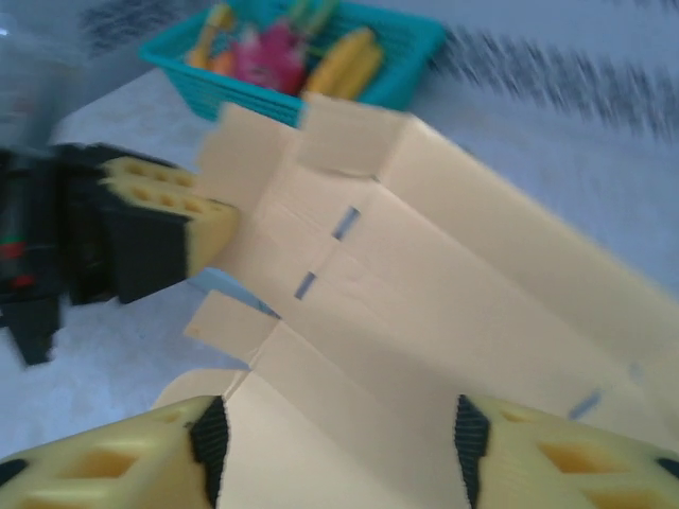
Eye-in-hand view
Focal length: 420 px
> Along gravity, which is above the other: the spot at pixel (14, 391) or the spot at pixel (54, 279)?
the spot at pixel (54, 279)
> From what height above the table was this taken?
34.6 centimeters
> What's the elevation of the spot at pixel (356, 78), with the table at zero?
5.3 centimeters
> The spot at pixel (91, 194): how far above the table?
23.6 centimeters
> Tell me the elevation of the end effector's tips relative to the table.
25.1 centimeters
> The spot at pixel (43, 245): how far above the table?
24.4 centimeters
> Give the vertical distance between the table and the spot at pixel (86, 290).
19.1 centimeters
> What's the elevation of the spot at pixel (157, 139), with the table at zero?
0.0 centimeters
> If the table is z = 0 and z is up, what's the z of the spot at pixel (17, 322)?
21.8 centimeters
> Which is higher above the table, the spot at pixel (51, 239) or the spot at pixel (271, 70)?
the spot at pixel (51, 239)
